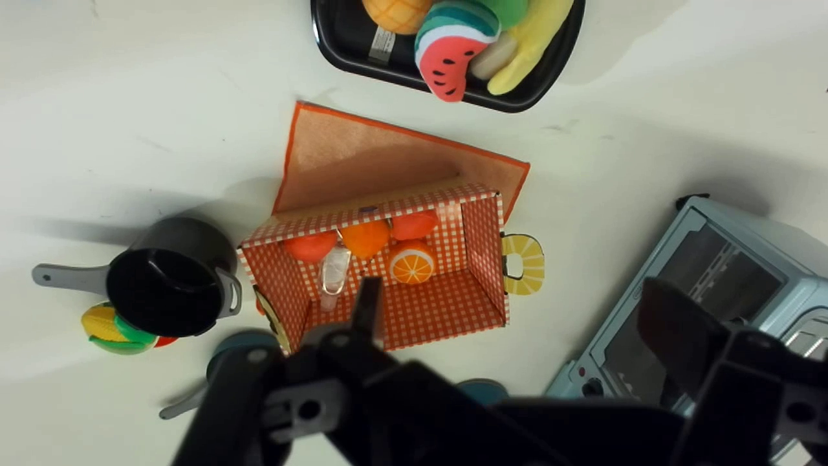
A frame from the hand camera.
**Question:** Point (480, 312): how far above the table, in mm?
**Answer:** 83 millimeters.

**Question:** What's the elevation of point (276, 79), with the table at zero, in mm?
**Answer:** 0 millimeters.

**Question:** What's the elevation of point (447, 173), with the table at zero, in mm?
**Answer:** 0 millimeters.

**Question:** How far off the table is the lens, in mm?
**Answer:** 501 millimeters.

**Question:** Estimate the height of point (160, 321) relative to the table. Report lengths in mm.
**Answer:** 69 millimeters.

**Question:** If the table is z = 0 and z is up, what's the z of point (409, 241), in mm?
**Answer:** 35 millimeters.

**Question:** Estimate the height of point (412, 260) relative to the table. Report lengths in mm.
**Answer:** 50 millimeters.

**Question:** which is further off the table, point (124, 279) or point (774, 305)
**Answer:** Point (774, 305).

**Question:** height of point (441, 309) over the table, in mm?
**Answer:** 65 millimeters.

